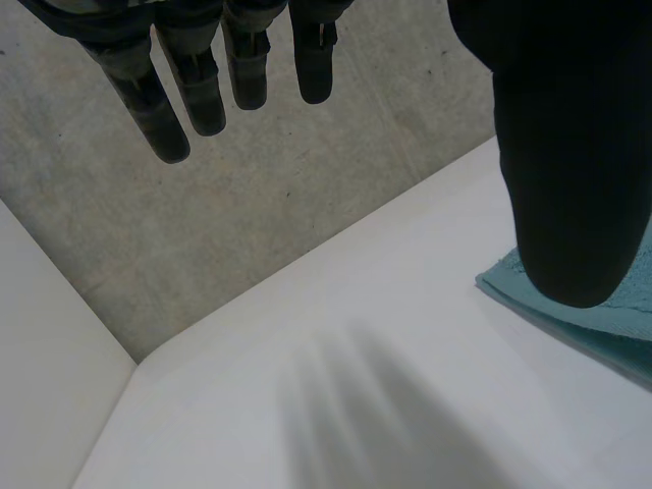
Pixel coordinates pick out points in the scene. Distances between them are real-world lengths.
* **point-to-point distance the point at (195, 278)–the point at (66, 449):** 296 millimetres.
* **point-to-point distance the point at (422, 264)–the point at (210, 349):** 295 millimetres.
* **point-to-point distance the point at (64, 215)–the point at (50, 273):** 91 millimetres.
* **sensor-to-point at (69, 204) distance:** 598 millimetres.
